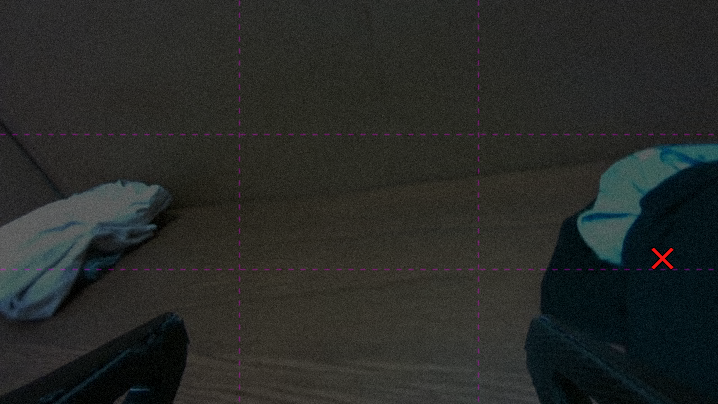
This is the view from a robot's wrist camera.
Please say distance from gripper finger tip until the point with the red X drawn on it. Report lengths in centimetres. approximately 34.3 cm
